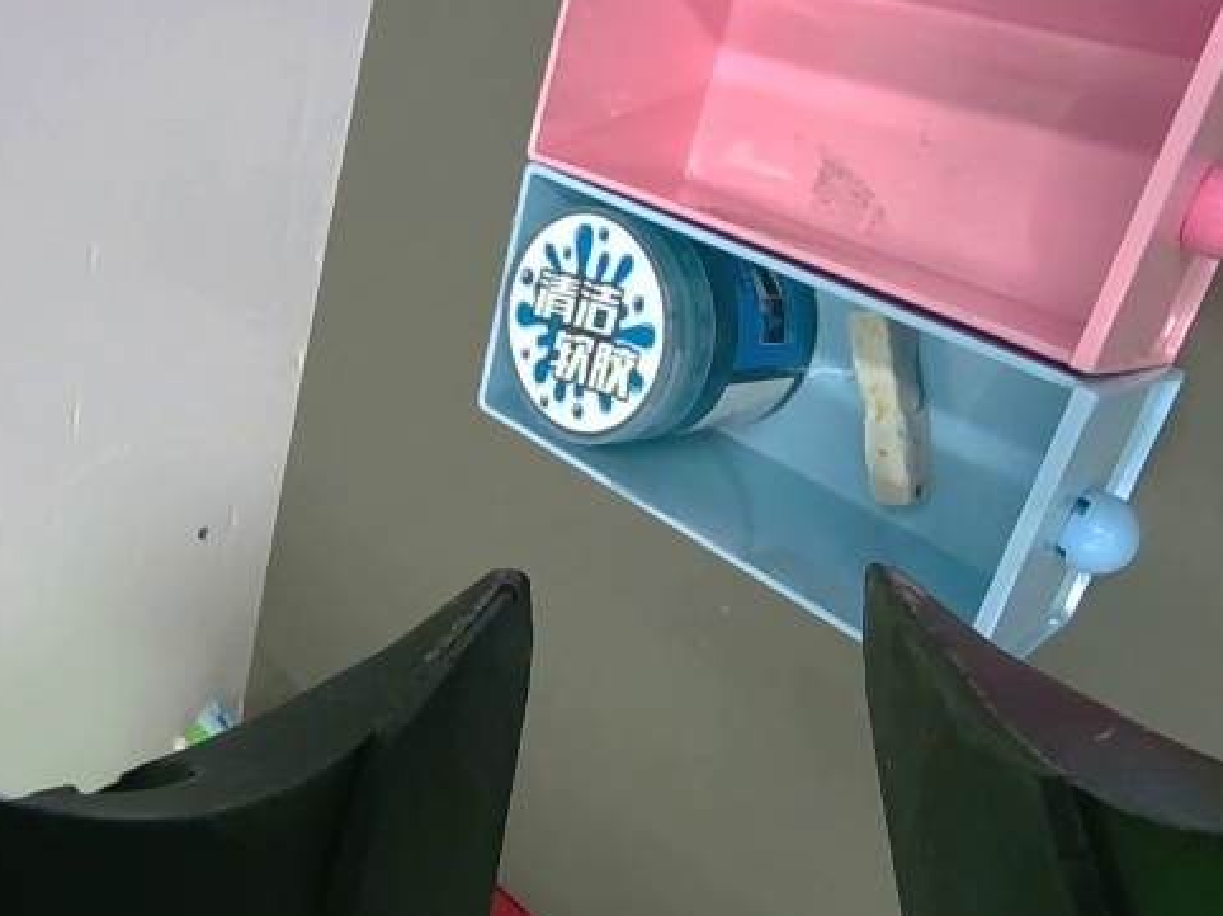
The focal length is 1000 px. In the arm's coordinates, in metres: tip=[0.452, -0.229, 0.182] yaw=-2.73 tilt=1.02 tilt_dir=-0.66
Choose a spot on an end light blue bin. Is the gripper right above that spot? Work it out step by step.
End light blue bin: pixel (759, 470)
Where the gripper would land: (1056, 522)
Error right in the image ≈ -0.085 m
Error up in the image ≈ 0.014 m
Image right, in the arm's axes = (cos(yaw), sin(yaw)) = (cos(-2.73), sin(-2.73)) = (-0.916, -0.400)
Image up, in the arm's axes = (-sin(yaw), cos(yaw)) = (0.400, -0.916)
Move = error right × image right + error up × image up = -0.085 × (-0.916, -0.400) + 0.014 × (0.400, -0.916) = (0.083, 0.021) m
Goal = tip + move = (0.452, -0.229) + (0.083, 0.021) = (0.535, -0.208) m
Length of the move = √(0.083² + 0.021²) = 0.086 m
Lined up (within 0.02 m)? 0.086 ≥ 0.02, so no
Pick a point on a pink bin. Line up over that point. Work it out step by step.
Pink bin: pixel (1003, 133)
Where the gripper would land: (1056, 522)
Error right in the image ≈ -0.011 m
Error up in the image ≈ 0.106 m
Image right, in the arm's axes = (cos(yaw), sin(yaw)) = (cos(-2.73), sin(-2.73)) = (-0.916, -0.400)
Image up, in the arm's axes = (-sin(yaw), cos(yaw)) = (0.400, -0.916)
Move = error right × image right + error up × image up = -0.011 × (-0.916, -0.400) + 0.106 × (0.400, -0.916) = (0.052, -0.093) m
Goal = tip + move = (0.452, -0.229) + (0.052, -0.093) = (0.504, -0.322) m
Length of the move = √(0.052² + (-0.093)²) = 0.107 m
Lined up to begin with (within 0.02 m)? 0.107 ≥ 0.02, so no
